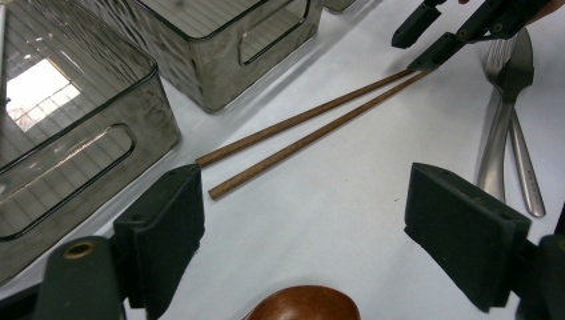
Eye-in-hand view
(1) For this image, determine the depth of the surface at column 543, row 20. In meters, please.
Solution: 0.339 m
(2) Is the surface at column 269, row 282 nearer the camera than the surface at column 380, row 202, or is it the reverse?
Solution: The surface at column 269, row 282
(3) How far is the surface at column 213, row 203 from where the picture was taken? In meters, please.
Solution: 0.206 m
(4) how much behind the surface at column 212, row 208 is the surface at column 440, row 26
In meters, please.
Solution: 0.114 m
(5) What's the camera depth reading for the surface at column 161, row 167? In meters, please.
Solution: 0.215 m
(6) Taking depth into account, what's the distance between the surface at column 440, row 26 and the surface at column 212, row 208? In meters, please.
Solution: 0.312 m
